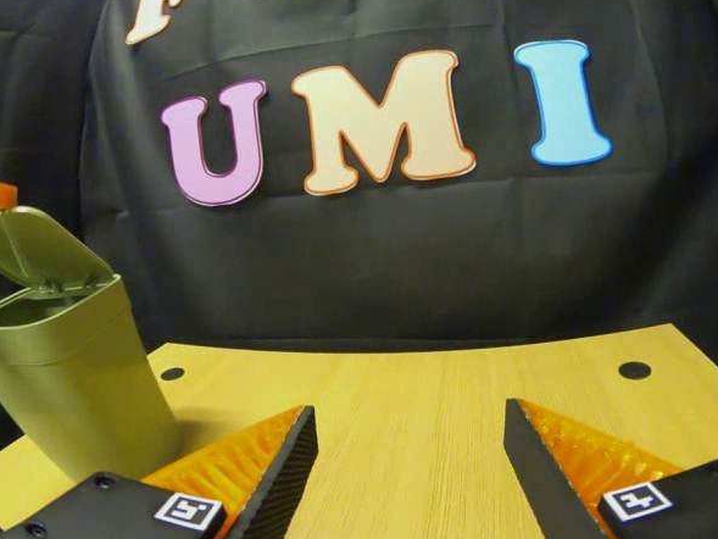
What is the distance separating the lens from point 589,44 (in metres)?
0.586

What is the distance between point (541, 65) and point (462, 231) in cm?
41.4

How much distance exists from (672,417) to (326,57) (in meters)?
0.945

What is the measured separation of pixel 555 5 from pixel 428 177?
0.519 m

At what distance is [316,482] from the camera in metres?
0.395

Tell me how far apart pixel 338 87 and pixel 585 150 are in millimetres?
513

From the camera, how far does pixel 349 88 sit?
29.23 inches

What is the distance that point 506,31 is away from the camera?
24.77 inches

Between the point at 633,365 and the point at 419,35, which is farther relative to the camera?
the point at 419,35

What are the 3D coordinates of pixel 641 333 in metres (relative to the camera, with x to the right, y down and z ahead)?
(0.503, 0.133, 0.582)

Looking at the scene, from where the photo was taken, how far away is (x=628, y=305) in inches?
27.42

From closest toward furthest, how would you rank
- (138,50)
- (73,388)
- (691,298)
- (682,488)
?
(682,488), (73,388), (691,298), (138,50)

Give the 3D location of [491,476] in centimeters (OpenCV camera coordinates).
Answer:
(13.7, 25.5, 36.3)

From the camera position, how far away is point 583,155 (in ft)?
2.120

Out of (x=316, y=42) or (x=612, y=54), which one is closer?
(x=612, y=54)

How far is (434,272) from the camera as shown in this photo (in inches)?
30.59

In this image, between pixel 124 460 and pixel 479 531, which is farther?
pixel 124 460

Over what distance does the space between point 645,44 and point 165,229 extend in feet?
3.951

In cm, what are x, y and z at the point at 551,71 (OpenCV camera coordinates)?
(36.2, -43.9, 62.4)

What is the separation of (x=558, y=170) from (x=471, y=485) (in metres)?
0.625

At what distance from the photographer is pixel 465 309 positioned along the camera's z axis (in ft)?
2.557

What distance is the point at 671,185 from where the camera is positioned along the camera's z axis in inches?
23.93

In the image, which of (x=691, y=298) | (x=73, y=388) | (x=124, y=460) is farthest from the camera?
(x=691, y=298)
